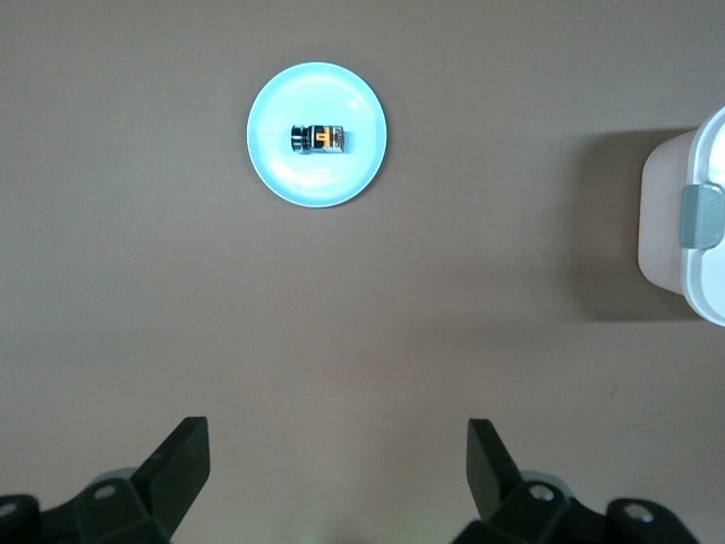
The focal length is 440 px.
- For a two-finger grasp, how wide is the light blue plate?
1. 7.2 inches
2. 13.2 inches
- 1
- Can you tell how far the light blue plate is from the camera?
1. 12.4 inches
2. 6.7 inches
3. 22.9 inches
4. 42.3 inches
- 3
